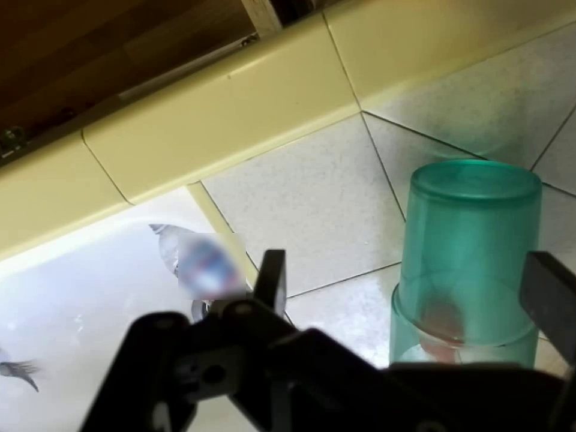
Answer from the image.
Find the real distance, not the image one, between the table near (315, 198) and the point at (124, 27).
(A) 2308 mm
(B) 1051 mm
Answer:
B
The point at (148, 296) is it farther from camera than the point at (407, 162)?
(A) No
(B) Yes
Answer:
B
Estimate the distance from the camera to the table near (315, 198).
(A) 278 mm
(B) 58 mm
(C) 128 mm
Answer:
A
